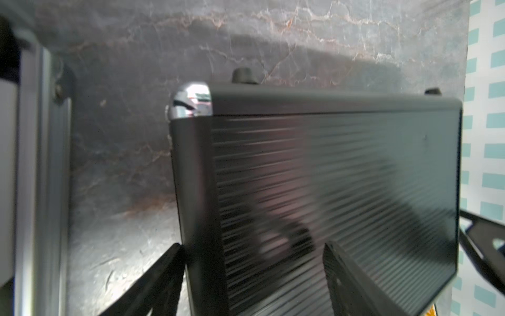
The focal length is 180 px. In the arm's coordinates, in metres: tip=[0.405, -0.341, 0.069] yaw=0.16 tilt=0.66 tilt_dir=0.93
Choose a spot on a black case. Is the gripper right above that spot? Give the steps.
Black case: pixel (381, 156)
Where the gripper would land: (255, 253)
Offset right in the image: about 0.100 m
Offset up in the image: about 0.047 m
Image right, in the arm's axes = (cos(yaw), sin(yaw)) = (cos(0.16), sin(0.16)) = (0.987, 0.159)
Image up, in the arm's axes = (-sin(yaw), cos(yaw)) = (-0.159, 0.987)
Move = offset right * image right + offset up * image up = 0.100 * (0.987, 0.159) + 0.047 * (-0.159, 0.987) = (0.091, 0.062) m
New position = tip + move = (0.405, -0.341) + (0.091, 0.062) = (0.496, -0.279) m
Distance to move = sqrt(0.091^2 + 0.062^2) = 0.110 m
Lined up (within 0.02 m)? 0.110 >= 0.02, so no
